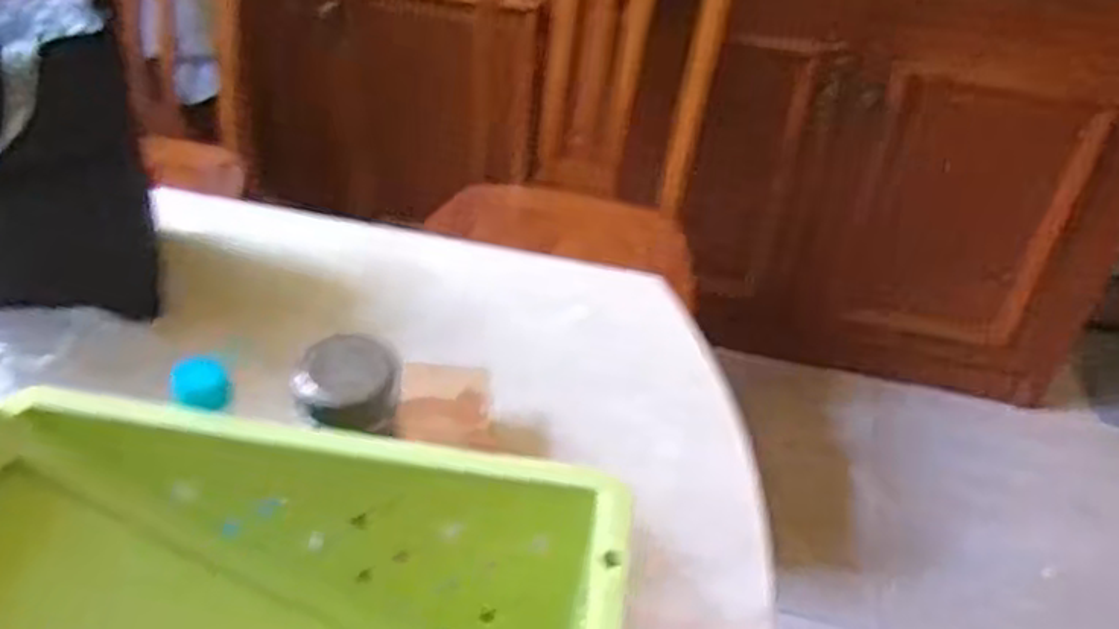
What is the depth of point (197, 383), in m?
0.563
